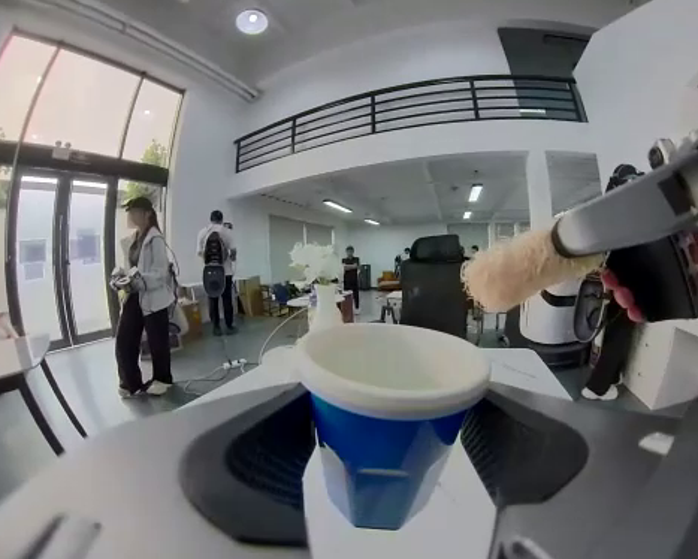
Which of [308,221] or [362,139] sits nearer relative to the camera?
[362,139]

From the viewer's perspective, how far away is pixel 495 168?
3.05 metres

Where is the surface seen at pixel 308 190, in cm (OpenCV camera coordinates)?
(-91.9, -194.6, 479.8)

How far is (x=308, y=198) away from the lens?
536.4 cm

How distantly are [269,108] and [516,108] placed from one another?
444.2 centimetres

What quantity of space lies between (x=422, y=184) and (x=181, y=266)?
4.64 metres

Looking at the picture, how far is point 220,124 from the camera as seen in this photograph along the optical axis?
12.633 ft

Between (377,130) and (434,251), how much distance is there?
104.76 inches

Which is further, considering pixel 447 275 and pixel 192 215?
pixel 192 215

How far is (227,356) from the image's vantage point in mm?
2434

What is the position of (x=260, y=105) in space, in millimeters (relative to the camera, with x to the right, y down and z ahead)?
(-1987, -3639, 4001)

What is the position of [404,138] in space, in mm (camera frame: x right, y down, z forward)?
(699, -1920, 2676)

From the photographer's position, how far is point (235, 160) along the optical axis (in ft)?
14.15

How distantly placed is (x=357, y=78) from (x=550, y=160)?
3340 mm

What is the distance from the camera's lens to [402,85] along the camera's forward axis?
8.802 feet

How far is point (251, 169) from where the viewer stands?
3924 millimetres

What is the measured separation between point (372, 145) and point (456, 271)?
8.195 feet

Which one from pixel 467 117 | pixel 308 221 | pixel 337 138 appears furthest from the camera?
pixel 308 221

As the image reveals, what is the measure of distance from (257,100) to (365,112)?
2.78m

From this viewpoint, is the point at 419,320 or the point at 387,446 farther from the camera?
the point at 419,320

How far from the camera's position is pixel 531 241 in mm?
103

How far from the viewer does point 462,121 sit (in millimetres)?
2317

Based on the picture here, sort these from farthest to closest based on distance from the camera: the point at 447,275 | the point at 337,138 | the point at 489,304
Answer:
the point at 337,138 → the point at 447,275 → the point at 489,304
